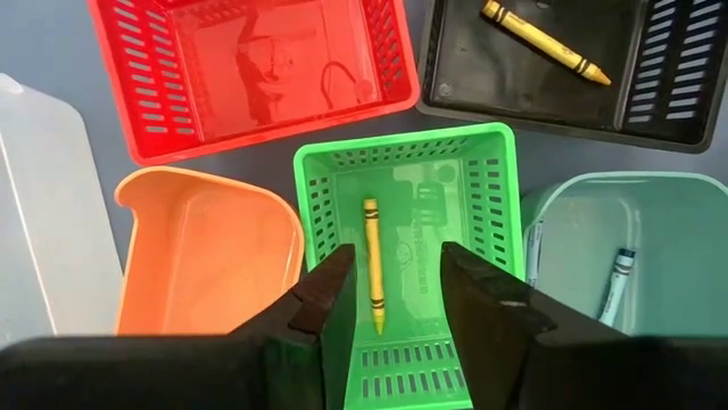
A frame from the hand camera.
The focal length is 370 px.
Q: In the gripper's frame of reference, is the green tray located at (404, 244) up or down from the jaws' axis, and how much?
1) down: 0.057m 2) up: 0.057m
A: 1
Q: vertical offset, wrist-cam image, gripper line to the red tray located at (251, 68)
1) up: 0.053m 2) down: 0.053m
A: 1
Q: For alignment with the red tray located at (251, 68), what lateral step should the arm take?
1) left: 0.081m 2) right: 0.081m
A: 1
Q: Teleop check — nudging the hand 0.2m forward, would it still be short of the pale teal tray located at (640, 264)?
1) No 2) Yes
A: 1
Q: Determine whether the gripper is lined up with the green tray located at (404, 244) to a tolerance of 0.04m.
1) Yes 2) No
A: 2
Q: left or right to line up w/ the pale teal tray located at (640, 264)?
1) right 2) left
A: 1
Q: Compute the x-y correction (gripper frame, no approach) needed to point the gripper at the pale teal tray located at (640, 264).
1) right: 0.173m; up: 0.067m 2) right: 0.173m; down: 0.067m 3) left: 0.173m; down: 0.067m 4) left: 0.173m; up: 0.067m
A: 2
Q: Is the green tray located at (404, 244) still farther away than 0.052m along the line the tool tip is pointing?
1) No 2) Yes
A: 2
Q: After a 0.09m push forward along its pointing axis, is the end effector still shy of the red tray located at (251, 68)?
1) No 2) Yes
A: 2
